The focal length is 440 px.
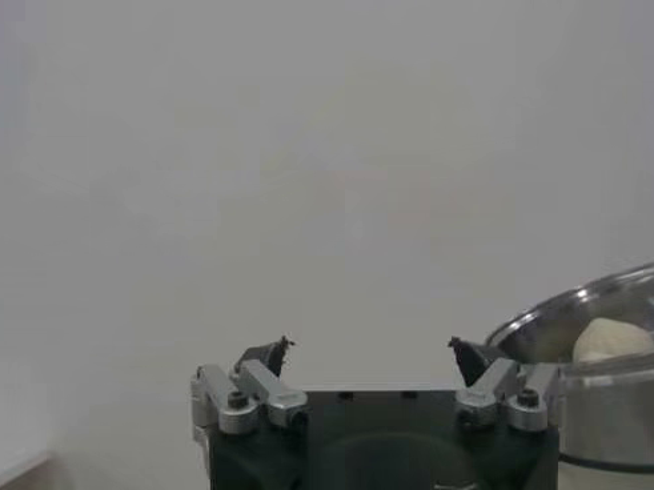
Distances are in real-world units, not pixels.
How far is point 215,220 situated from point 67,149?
253 mm

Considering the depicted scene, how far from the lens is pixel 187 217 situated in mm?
665

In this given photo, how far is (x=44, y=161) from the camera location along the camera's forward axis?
68.3 cm

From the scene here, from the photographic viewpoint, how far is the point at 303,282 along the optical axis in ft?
2.132

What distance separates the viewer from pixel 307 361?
0.650 metres

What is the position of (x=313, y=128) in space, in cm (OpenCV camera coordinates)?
(-1.9, -17.1, 64.8)

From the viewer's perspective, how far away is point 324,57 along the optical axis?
0.647m

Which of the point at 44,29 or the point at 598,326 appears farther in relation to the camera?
the point at 44,29

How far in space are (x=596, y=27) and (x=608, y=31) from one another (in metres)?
0.018

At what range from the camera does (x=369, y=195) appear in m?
0.641

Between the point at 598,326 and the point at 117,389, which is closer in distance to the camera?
the point at 598,326

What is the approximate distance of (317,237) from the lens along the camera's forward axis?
648 mm

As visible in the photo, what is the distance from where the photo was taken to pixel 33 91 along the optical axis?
682 mm

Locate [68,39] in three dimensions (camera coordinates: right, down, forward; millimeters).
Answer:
(-389, -310, 675)

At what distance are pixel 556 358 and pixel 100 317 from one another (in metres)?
0.627

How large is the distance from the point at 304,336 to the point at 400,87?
1.286ft

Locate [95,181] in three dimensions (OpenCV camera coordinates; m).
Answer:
(-0.351, -0.096, 0.677)

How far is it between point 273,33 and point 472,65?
0.296 meters

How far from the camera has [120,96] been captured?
2.204 feet

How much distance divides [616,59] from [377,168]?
38.0cm
